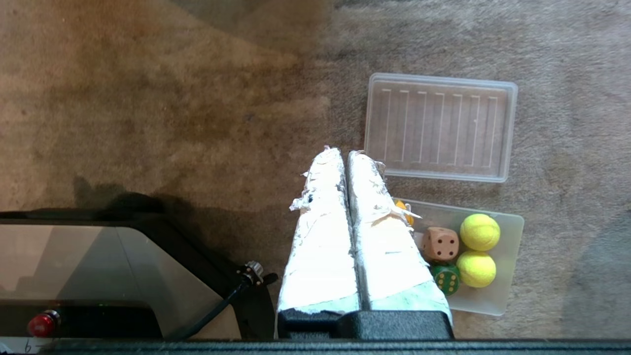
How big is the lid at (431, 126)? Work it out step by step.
Real size ≈ 27.6 cm
Endpoints: (366, 122), (512, 133)
Apparent size = √((512 - 366)² + (133 - 122)²) = 146 px
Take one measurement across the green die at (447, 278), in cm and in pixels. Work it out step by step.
Real size ≈ 5.4 cm
Endpoints: (441, 265), (454, 292)
Apparent size = √((454 - 441)² + (292 - 265)²) = 30 px
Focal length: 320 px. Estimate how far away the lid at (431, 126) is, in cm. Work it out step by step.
Depth = focal length · real size / apparent size = 320 · 27.6 / 146 = 60.5 cm
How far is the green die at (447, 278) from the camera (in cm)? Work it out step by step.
Depth = focal length · real size / apparent size = 320 · 5.4 / 30 = 57.6 cm
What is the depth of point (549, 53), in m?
0.583
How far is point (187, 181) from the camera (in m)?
0.616
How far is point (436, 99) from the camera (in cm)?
59.0
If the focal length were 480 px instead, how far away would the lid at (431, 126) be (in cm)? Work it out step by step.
Depth = focal length · real size / apparent size = 480 · 27.6 / 146 = 90.7 cm
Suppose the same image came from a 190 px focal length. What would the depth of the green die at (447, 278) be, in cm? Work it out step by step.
Depth = focal length · real size / apparent size = 190 · 5.4 / 30 = 34.2 cm
